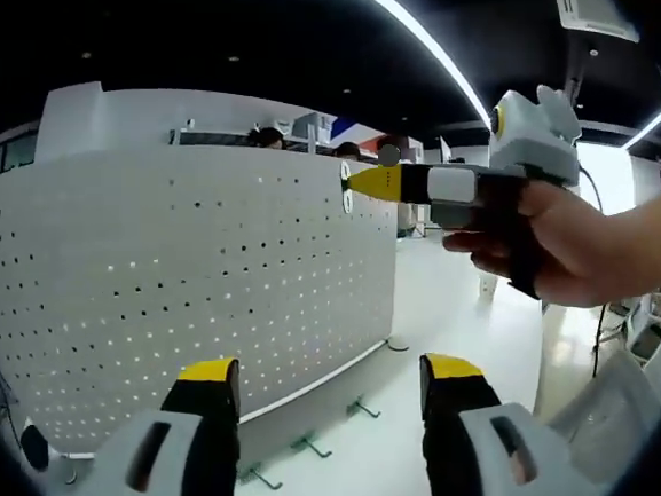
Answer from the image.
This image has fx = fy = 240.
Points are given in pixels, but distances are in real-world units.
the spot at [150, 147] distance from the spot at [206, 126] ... 107.0 in
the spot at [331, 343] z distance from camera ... 15.2 in
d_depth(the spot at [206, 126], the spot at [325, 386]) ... 73.6 in
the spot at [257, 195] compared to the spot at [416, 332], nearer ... The spot at [257, 195]
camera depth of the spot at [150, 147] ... 6.9 in
